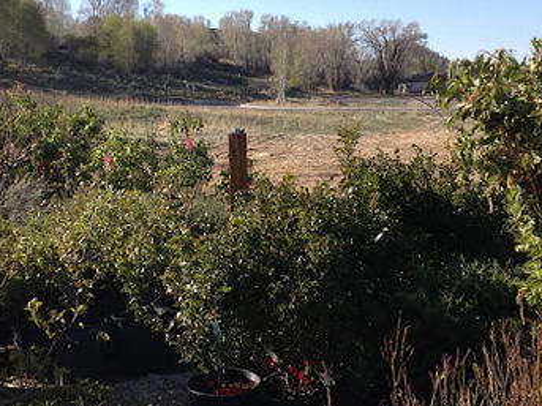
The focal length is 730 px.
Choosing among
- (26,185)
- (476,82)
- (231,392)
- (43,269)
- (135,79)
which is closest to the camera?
(476,82)

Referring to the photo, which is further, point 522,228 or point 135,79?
point 135,79

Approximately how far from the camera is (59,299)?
4.66m

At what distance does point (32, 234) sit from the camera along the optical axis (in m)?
4.93

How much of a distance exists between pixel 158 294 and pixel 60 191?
196 inches

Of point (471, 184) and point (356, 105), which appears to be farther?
point (356, 105)

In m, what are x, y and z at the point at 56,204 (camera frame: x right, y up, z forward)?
(-1.74, -0.01, 5.93)

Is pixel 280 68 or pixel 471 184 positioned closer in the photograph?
pixel 471 184

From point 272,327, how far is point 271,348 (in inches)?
4.3

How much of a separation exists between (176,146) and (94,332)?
3827 mm

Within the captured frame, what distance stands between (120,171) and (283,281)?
14.8ft

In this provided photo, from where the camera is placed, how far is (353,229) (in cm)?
388

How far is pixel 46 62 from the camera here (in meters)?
66.3

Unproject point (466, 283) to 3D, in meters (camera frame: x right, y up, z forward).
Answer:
(1.02, -0.42, 3.81)

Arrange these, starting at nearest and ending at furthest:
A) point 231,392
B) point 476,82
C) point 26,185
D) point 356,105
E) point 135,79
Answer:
point 476,82
point 231,392
point 26,185
point 356,105
point 135,79

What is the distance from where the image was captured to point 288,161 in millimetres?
17638

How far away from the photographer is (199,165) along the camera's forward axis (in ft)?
25.8

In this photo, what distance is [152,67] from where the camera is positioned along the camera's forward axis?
76.5 metres

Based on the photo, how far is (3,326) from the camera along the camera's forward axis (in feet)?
15.9

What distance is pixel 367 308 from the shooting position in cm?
367

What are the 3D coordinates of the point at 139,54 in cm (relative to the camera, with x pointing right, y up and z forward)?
(-1317, 1489, 7383)

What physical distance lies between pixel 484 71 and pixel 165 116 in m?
31.7

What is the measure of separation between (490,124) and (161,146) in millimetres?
10163
